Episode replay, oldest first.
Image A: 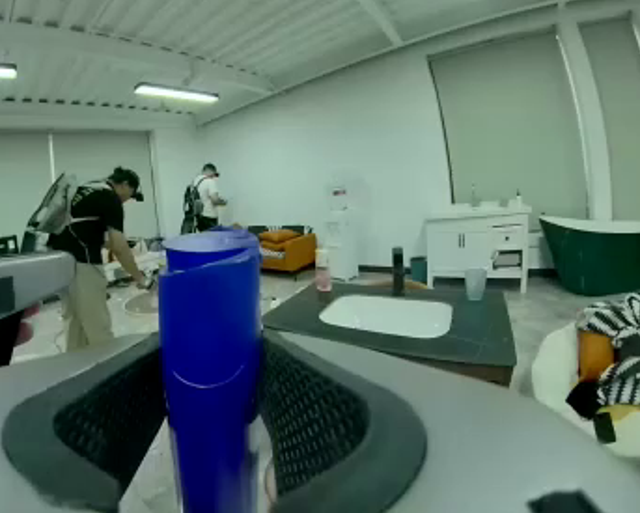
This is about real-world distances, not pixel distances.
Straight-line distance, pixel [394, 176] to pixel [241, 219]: 263 centimeters.
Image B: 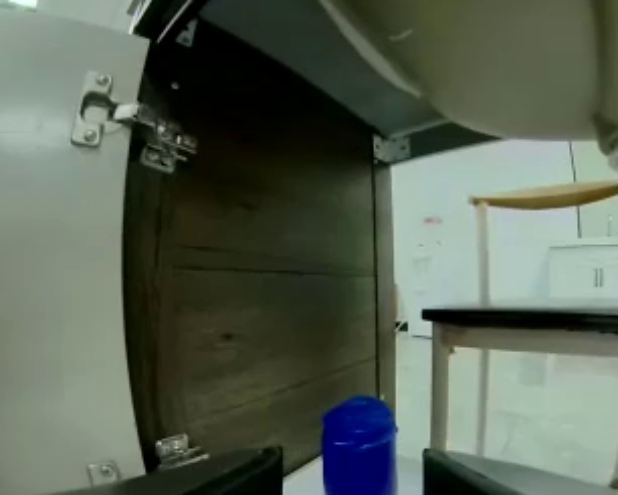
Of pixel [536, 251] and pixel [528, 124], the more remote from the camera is pixel [536, 251].
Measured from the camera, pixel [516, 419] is 78 centimeters away.
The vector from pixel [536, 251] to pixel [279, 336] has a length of 271 centimeters.
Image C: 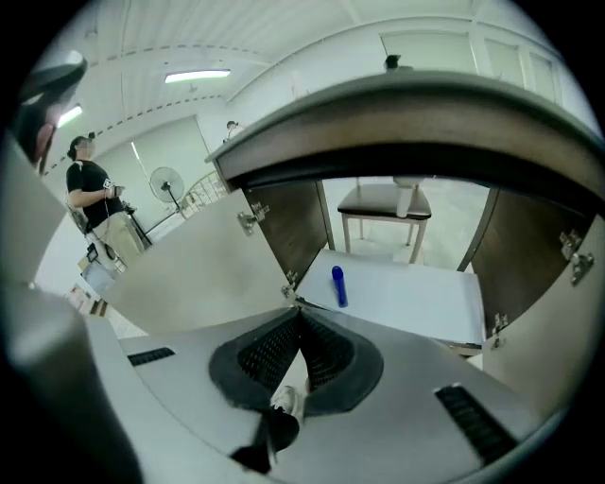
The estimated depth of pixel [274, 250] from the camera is 44 centimeters.
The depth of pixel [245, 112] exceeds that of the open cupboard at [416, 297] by 248 centimeters.
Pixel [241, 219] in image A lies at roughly 474 centimeters from the camera.
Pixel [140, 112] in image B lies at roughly 23 centimeters from the camera.
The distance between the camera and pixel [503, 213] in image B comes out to 245 centimeters.
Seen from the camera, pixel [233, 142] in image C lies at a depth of 21 centimeters.
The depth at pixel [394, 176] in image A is 344 centimeters.
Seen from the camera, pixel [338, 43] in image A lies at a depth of 285 centimeters.
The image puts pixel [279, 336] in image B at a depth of 34 centimeters.
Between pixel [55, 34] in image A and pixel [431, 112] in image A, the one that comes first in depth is pixel [55, 34] in image A.
